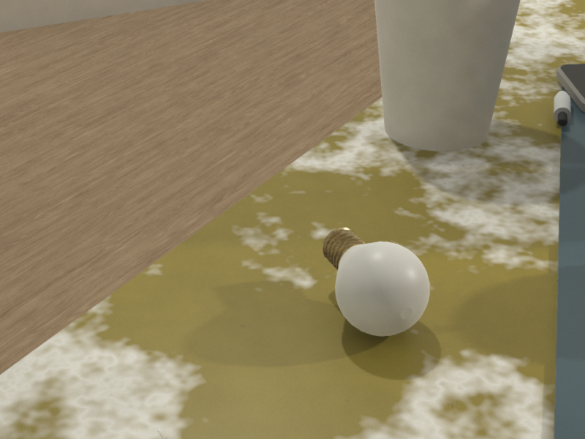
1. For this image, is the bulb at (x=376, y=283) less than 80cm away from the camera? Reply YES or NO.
YES
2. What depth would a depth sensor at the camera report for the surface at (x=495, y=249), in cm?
45.3cm
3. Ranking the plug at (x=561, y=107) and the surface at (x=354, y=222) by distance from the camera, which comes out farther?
The plug at (x=561, y=107)
